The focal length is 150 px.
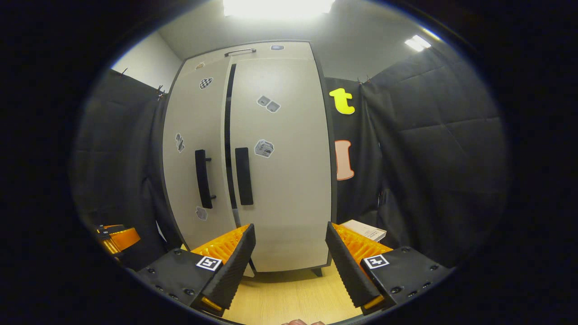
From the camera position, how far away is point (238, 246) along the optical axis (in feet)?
0.31

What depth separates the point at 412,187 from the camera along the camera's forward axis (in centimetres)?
65.2

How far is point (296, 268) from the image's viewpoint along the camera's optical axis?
367 mm

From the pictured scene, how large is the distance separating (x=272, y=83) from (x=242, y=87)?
0.278ft

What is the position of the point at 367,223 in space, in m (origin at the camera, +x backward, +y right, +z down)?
(-0.918, 0.600, 0.505)

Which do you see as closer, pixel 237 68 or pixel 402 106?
pixel 237 68

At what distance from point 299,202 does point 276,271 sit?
30.2 centimetres

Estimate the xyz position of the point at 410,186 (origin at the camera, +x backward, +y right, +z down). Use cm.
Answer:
(-66.9, 76.6, 15.1)

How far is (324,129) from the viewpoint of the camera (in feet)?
1.17

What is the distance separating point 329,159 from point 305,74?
0.966 feet

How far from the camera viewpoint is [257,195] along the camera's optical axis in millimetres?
346

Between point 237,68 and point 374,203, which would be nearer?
point 237,68

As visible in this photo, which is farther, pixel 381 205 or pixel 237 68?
pixel 381 205

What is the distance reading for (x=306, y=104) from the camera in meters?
0.35

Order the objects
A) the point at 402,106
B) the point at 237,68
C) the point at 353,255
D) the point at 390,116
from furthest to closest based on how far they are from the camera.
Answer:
the point at 390,116 > the point at 402,106 > the point at 237,68 > the point at 353,255

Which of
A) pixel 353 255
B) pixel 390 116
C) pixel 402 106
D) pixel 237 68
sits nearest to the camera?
pixel 353 255

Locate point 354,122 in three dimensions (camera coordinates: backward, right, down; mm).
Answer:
(-1011, 513, -388)

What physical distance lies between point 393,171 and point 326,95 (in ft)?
2.75

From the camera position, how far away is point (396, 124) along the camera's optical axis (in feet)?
2.41

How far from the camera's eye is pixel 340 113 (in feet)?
3.24

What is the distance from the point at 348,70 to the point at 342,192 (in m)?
1.34

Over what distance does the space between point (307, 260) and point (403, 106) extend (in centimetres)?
107.2

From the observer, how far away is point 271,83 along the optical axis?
0.34 m
